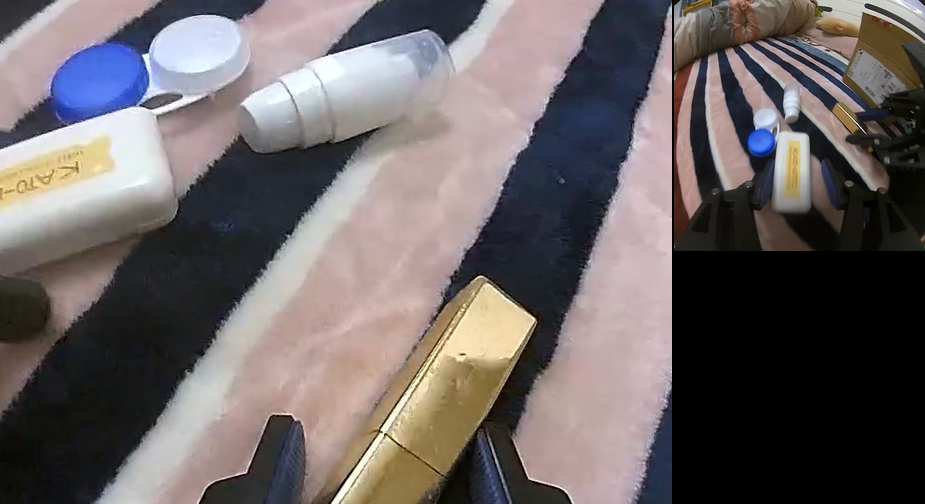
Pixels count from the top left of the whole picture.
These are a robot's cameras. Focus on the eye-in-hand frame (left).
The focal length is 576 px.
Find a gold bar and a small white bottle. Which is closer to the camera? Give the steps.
Gold bar: at (413, 467), depth ≈ 10.9 cm
Small white bottle: at (342, 103), depth ≈ 15.0 cm
Compare the depths: 10.9 < 15.0
Answer: gold bar
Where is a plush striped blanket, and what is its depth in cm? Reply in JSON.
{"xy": [567, 179], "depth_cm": 16.9}
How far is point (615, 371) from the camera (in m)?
0.142
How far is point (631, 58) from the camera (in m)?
0.206
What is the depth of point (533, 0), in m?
0.212
